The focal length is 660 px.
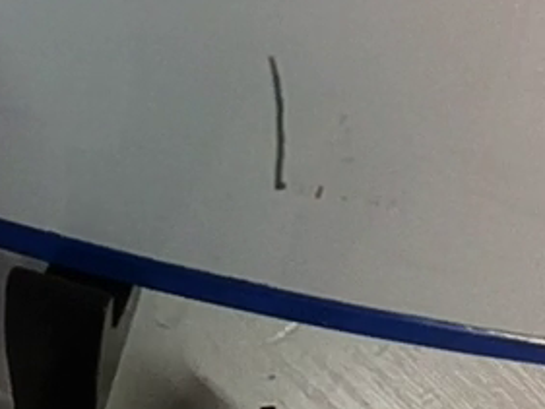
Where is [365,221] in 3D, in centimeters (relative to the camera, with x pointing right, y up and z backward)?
(1.7, -0.3, -12.3)

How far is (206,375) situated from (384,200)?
46 millimetres

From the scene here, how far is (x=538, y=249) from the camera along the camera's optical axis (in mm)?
129

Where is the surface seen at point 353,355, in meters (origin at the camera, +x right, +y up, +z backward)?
(0.015, -0.027, -0.117)

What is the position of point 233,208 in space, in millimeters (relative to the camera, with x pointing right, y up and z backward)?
(-7, -1, -119)

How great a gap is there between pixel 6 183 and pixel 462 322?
0.089 m

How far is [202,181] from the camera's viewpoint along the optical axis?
11.9cm

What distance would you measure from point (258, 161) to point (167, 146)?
17 millimetres

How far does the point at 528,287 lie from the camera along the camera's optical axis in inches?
4.99

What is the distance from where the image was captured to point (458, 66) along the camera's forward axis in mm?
134

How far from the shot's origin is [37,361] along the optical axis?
0.091 meters

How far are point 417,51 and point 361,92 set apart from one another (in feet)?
0.054

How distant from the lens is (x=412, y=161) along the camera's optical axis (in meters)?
0.128

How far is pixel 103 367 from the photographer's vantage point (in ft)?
0.317

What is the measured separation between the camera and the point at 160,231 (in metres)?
0.116

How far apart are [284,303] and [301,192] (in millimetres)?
21

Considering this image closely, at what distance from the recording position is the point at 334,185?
0.123 m

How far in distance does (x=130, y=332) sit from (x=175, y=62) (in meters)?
0.051
